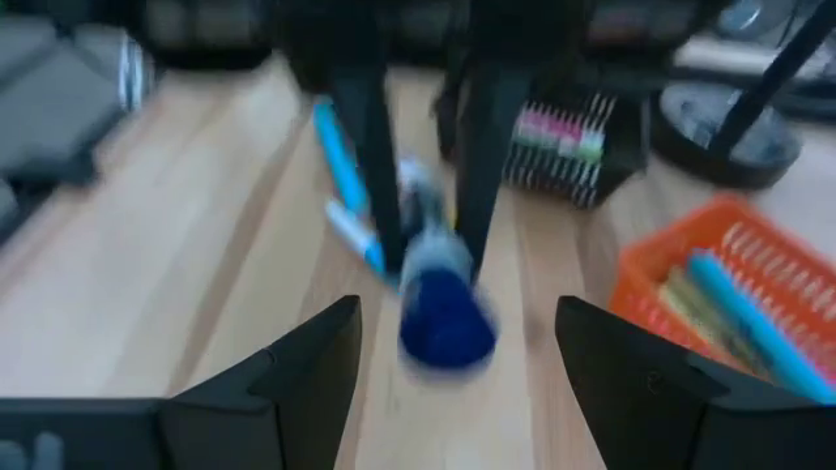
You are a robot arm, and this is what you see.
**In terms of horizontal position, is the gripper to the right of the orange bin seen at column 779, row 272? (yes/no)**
no

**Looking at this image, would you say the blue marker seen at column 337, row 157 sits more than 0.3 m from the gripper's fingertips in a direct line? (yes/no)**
no

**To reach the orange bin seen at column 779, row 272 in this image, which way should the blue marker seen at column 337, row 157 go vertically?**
down

